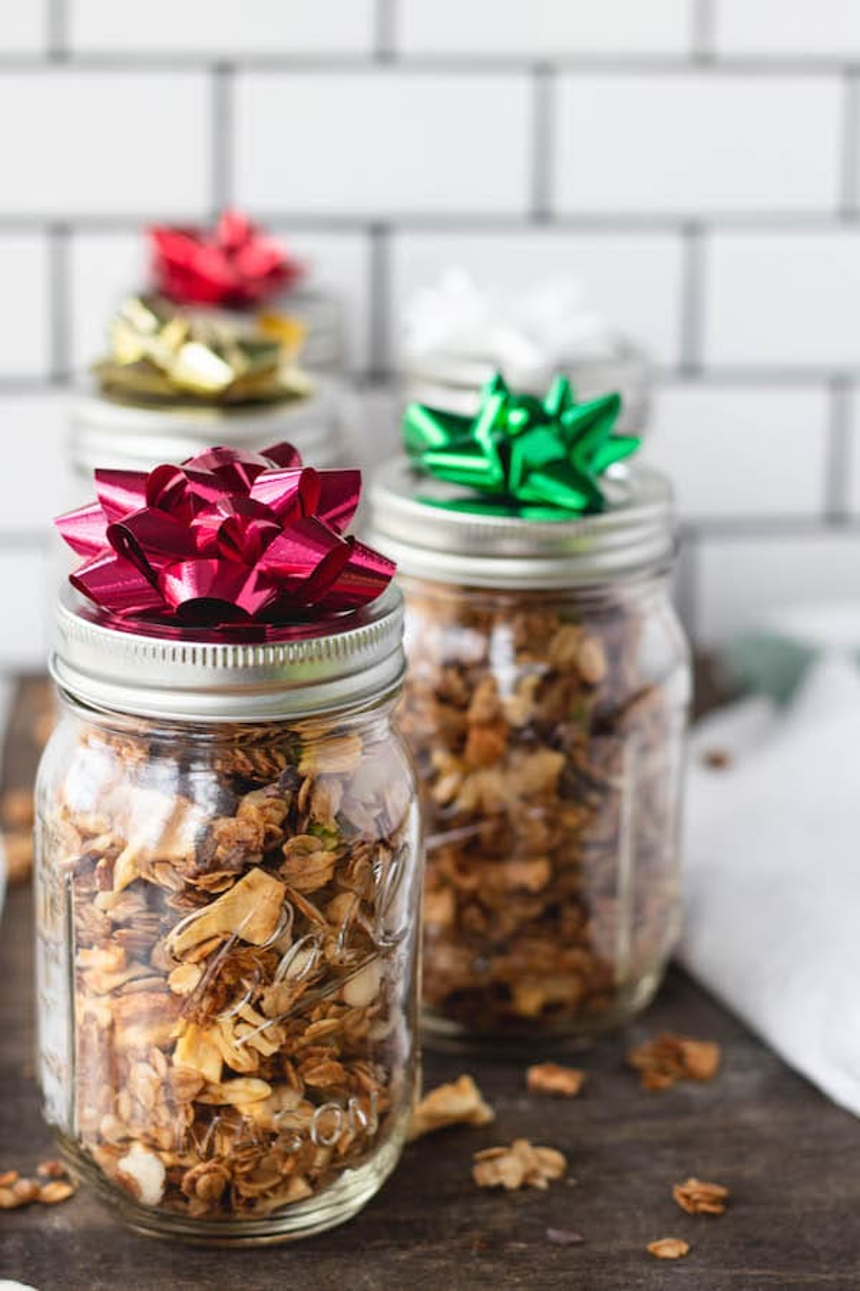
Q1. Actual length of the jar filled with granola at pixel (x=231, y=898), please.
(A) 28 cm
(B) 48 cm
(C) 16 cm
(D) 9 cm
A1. C

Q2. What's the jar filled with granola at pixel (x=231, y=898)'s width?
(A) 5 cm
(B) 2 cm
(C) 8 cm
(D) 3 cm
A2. C

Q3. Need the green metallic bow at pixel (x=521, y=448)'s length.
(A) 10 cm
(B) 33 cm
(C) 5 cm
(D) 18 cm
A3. C

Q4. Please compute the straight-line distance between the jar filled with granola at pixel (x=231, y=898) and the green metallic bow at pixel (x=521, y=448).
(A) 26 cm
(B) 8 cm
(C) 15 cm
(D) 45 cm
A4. C

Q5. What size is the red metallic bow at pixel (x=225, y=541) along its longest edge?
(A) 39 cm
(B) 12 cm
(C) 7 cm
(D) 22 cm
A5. C

